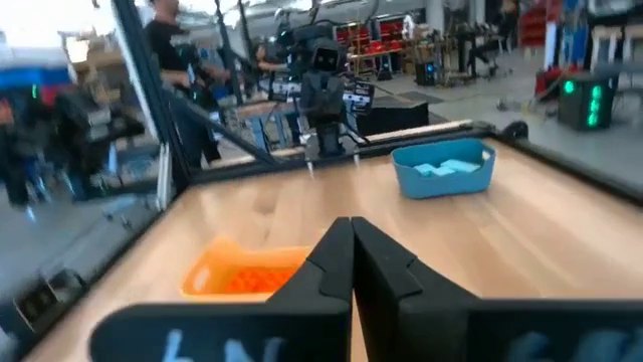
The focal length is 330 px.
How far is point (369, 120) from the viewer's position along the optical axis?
2685 millimetres

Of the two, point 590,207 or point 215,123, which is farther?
point 215,123

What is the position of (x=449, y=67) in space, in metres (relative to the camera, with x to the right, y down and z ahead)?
(2.169, -1.831, 5.374)

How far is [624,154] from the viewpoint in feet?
7.838

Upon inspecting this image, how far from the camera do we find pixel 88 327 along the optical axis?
1.162 feet

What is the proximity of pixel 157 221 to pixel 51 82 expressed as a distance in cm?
381.1

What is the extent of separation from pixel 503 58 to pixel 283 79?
19.385 feet

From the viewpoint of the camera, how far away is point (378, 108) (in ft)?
8.562

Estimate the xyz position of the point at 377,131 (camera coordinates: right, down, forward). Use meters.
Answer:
(0.473, -0.381, 2.671)

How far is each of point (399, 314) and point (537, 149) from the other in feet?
2.149

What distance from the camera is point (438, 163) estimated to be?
574 mm

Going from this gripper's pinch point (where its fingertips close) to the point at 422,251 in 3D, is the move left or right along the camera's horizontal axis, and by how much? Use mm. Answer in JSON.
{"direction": "right", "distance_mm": 113}

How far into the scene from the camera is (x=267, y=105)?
6.432 feet

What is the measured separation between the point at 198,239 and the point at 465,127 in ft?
2.102

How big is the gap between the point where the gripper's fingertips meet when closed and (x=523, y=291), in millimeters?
284

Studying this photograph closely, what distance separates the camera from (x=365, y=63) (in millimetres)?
5469

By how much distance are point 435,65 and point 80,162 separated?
5.561 m

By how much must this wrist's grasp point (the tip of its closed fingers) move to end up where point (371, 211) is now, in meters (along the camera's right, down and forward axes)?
(0.069, 0.035, 0.395)

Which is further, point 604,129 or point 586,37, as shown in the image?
point 586,37

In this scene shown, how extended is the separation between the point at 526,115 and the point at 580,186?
12.413ft

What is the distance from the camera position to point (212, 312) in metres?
0.034

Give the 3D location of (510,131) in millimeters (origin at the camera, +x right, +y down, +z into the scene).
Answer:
(399, -96, 669)

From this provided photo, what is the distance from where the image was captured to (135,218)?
24.31 inches

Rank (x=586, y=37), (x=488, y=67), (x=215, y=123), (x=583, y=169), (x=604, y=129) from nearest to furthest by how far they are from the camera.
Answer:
(x=583, y=169)
(x=215, y=123)
(x=604, y=129)
(x=586, y=37)
(x=488, y=67)

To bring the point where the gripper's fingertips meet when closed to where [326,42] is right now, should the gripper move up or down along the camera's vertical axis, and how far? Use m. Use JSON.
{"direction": "up", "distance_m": 0.257}

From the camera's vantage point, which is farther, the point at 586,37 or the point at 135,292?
the point at 586,37

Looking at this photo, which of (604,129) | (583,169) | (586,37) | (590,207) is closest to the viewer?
(590,207)
